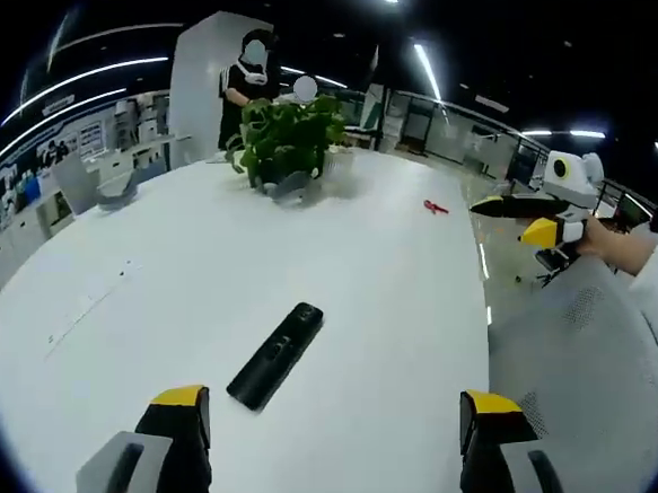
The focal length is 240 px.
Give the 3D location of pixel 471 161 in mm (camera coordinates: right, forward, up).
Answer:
(3510, 4942, 2222)

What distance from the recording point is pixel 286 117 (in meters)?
0.56

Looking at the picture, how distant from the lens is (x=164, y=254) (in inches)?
14.79

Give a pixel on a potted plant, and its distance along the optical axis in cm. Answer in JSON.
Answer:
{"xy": [289, 141], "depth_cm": 59.6}

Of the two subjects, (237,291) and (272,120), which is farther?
(272,120)

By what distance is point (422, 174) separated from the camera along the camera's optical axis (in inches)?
46.32

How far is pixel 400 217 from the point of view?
0.62 m

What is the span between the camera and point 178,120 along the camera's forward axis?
2.17 meters

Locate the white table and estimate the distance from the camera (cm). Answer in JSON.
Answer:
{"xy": [167, 276], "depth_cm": 33.0}

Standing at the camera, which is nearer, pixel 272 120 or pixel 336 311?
pixel 336 311

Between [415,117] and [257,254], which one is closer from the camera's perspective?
[257,254]

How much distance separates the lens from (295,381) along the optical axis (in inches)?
8.79

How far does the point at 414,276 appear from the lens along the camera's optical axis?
40.5cm

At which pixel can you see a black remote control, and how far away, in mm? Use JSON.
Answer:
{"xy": [277, 354], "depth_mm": 236}

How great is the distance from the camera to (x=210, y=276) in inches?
13.54

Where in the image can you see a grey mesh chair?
[596, 367]

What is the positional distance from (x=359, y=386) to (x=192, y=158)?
295.4cm

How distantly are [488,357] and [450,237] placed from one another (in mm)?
368

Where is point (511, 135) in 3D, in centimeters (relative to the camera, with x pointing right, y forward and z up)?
(442.2, 411.3, 290.1)

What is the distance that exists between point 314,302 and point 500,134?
6.48 m

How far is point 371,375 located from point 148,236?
519mm
